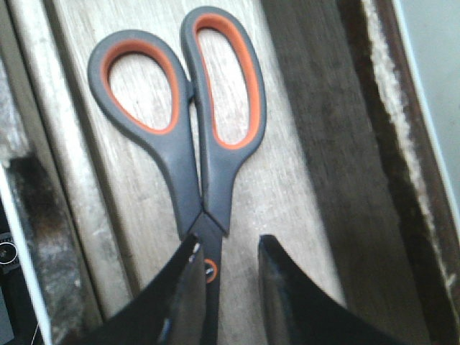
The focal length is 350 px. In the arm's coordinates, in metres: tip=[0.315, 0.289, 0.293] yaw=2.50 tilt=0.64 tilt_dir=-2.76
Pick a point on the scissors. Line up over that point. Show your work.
Scissors: at (208, 180)
Going straight down, the gripper lands at: (200, 253)
Error right in the picture ≈ 0.003 m
Error up in the picture ≈ 0.031 m
Picture right, in the arm's axes = (cos(yaw), sin(yaw)) = (cos(2.50), sin(2.50)) = (-0.801, 0.598)
Picture up, in the arm's axes = (-sin(yaw), cos(yaw)) = (-0.598, -0.801)
Move = error right × picture right + error up × picture up = 0.003 × (-0.801, 0.598) + 0.031 × (-0.598, -0.801) = (-0.021, -0.023) m
Target = tip + move = (0.315, 0.289) + (-0.021, -0.023) = (0.294, 0.266) m
Distance to move = √((-0.021)² + (-0.023)²) = 0.031 m
Lined up to begin with (within 0.02 m)? 0.031 ≥ 0.02, so no
